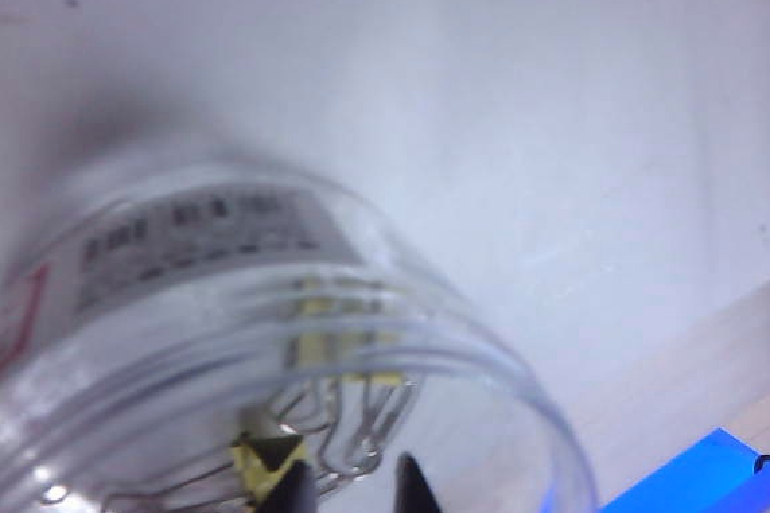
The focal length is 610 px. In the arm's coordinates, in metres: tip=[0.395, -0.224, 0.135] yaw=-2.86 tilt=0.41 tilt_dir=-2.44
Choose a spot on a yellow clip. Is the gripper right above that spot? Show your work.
Yellow clip: at (264, 462)
Spot straight below the gripper: (306, 349)
Offset right in the picture ≈ -0.010 m
Offset up in the picture ≈ -0.025 m
Picture right, in the arm's axes = (cos(yaw), sin(yaw)) = (cos(-2.86), sin(-2.86)) = (-0.961, -0.278)
Picture up, in the arm's axes = (-sin(yaw), cos(yaw)) = (0.278, -0.961)
Move = offset right · picture right + offset up · picture up = -0.010 · (-0.961, -0.278) + (-0.025) · (0.278, -0.961) = (0.003, 0.027) m
Goal = tip + move = (0.395, -0.224) + (0.003, 0.027) = (0.398, -0.197) m
Length of the move = √(0.003² + 0.027²) = 0.027 m
Lined up (within 0.02 m)? 0.027 ≥ 0.02, so no
